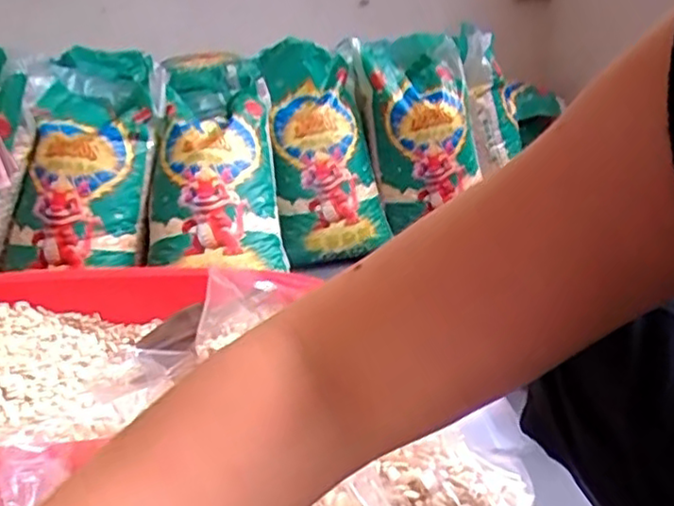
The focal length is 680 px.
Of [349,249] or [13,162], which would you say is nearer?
[13,162]

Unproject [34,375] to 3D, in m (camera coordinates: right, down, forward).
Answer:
(-0.464, 0.188, 1.042)

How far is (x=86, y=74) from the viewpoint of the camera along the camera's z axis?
6.549ft

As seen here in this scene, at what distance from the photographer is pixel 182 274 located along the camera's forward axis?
1.221m

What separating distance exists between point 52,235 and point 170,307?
0.551m

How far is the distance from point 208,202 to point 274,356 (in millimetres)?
1353

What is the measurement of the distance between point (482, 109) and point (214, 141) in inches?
34.26

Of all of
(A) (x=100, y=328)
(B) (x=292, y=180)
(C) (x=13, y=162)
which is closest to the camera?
(A) (x=100, y=328)

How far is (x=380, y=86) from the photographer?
1.991m

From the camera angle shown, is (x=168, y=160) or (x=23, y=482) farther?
(x=168, y=160)

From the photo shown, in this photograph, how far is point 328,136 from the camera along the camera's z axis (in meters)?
1.910

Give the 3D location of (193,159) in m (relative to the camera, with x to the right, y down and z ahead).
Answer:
(-0.347, -0.228, 1.647)

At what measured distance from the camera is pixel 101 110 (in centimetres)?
184.9

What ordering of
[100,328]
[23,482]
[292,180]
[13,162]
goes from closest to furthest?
[23,482]
[100,328]
[13,162]
[292,180]

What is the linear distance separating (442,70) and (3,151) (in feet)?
4.084

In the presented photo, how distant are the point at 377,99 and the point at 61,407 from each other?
1.307 metres

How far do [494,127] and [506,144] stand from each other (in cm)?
7.3

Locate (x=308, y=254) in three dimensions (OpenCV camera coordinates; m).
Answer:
(-0.079, 0.004, 1.866)

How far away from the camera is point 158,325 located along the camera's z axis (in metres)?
1.194

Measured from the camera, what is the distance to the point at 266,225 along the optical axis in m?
1.649

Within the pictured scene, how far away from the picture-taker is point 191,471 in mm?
261

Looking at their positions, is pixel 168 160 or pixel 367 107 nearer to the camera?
pixel 168 160

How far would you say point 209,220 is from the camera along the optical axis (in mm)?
1576
